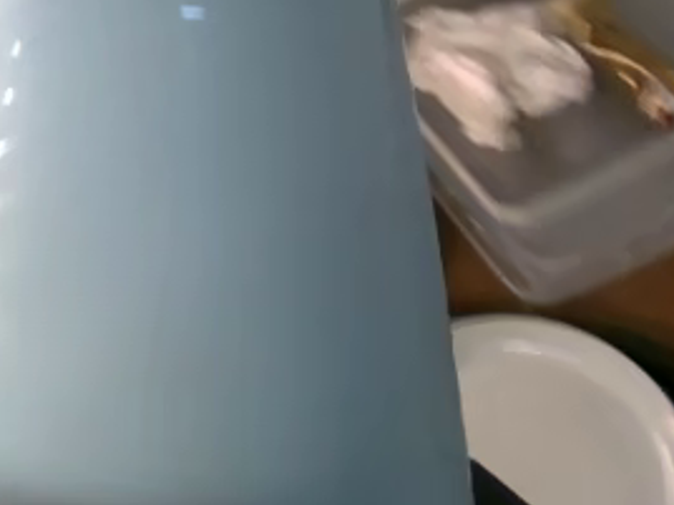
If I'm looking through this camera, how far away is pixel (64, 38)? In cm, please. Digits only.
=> 8
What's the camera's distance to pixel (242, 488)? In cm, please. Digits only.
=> 6
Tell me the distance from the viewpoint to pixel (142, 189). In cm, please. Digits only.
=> 7
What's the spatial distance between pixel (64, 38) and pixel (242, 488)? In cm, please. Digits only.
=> 5
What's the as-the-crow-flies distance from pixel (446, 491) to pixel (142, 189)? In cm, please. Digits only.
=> 4
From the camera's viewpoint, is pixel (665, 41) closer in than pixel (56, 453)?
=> No.
